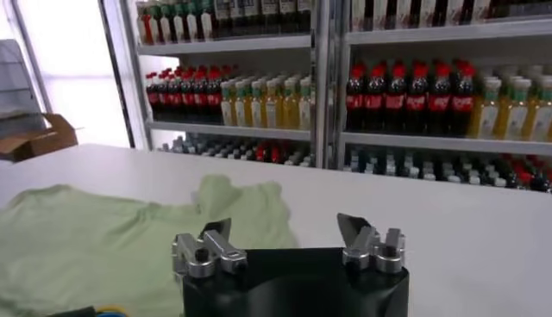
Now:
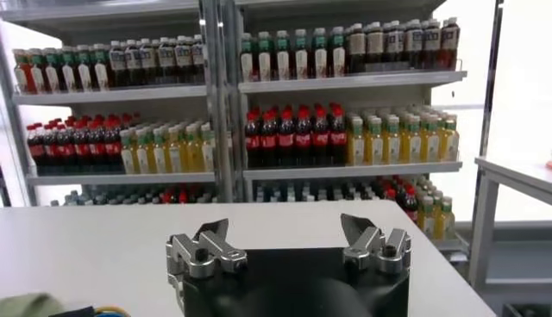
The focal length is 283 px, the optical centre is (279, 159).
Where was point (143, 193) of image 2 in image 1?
[238, 145]
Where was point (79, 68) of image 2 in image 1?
[188, 18]
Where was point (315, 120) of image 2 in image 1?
[433, 79]
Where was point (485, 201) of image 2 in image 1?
out of view
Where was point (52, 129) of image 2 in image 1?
[164, 78]
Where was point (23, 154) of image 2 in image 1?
[143, 100]
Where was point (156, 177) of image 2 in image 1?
[251, 130]
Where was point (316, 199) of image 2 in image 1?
[420, 172]
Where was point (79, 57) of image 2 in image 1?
[188, 6]
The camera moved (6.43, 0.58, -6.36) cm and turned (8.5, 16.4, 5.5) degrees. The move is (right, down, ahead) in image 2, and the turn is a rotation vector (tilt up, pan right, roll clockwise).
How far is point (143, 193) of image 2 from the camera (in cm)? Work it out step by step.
In image 1: (238, 145)
Lens distortion: small
Corrected for the turn = (238, 145) rotated by (-8.5, -16.4, -5.5) degrees = (150, 197)
Parallax in x = 150 − 143 = 7 px, too small to triangulate
Estimated depth ≈ 143.9 cm
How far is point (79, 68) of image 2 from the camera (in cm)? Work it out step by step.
In image 1: (188, 18)
Lens distortion: small
Corrected for the turn = (188, 18) rotated by (-8.5, -16.4, -5.5) degrees = (83, 64)
Parallax in x = 83 − 79 = 4 px, too small to triangulate
Estimated depth ≈ 118.6 cm
